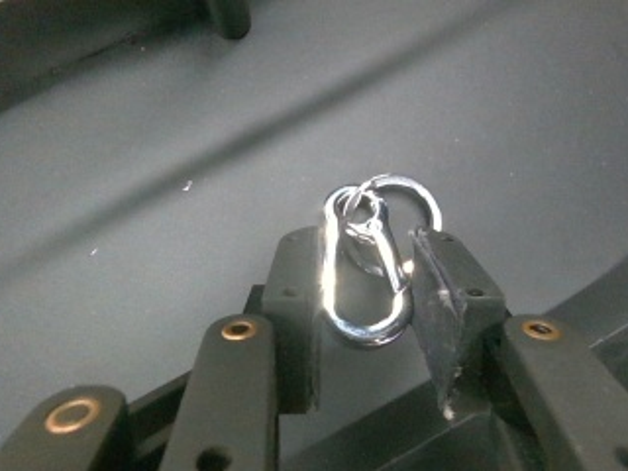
distance camera the point at (383, 454)
Measure in m. Digits only. 0.124
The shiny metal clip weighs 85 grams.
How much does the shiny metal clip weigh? The shiny metal clip weighs 85 grams.
For this image, determine the depth of the point at (550, 254). Measure in m. Digits only. 0.131
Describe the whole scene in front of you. My dark gripper reaches in from the bottom of the view, with a shiny metal clip and ring between its fingertips. Behind it is a plain grey surface with a few small pale specks and a soft diagonal shadow. Darker shapes show at the top left and along the lower right.
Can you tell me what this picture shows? It shows a shiny silver carabiner-style clip with a ring attached, between the two dark fingers of my gripper and above a grey surface.
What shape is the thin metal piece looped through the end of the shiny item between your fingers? It is a round ring.
What's the camera's distance to the spot at pixel (108, 197)? Measure in m. Digits only. 0.127
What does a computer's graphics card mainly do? It mainly processes and produces the images shown on the screen.
